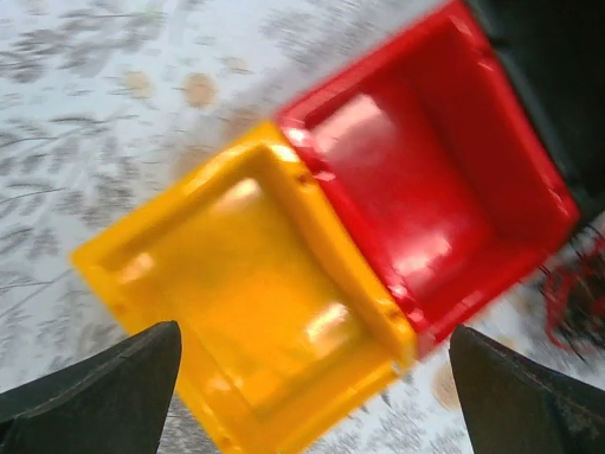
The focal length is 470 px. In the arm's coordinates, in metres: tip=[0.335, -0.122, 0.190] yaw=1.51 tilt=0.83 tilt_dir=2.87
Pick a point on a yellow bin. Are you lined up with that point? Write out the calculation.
Yellow bin: at (240, 254)
Where the gripper would land if lowered vertically: (263, 288)
Gap right in the picture ≈ -0.015 m
Gap up in the picture ≈ 0.023 m
Picture right, in the arm's axes = (cos(yaw), sin(yaw)) = (cos(1.51), sin(1.51)) = (0.061, 0.998)
Picture up, in the arm's axes = (-sin(yaw), cos(yaw)) = (-0.998, 0.061)
Move = gap right × picture right + gap up × picture up = -0.015 × (0.061, 0.998) + 0.023 × (-0.998, 0.061) = (-0.024, -0.014) m
Goal = tip + move = (0.335, -0.122) + (-0.024, -0.014) = (0.311, -0.136) m
Length of the move = √((-0.024)² + (-0.014)²) = 0.028 m
Lined up (within 0.02 m)? 0.028 ≥ 0.02, so no
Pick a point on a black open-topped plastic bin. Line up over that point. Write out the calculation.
Black open-topped plastic bin: at (604, 66)
Where the gripper would land if lowered vertically: (263, 288)
Gap right in the picture ≈ 0.237 m
Gap up in the picture ≈ 0.157 m
Picture right, in the arm's axes = (cos(yaw), sin(yaw)) = (cos(1.51), sin(1.51)) = (0.061, 0.998)
Picture up, in the arm's axes = (-sin(yaw), cos(yaw)) = (-0.998, 0.061)
Move = gap right × picture right + gap up × picture up = 0.237 × (0.061, 0.998) + 0.157 × (-0.998, 0.061) = (-0.142, 0.246) m
Goal = tip + move = (0.335, -0.122) + (-0.142, 0.246) = (0.193, 0.124) m
Length of the move = √((-0.142)² + 0.246²) = 0.284 m
Lined up before the move (within 0.02 m)? 0.284 ≥ 0.02, so no
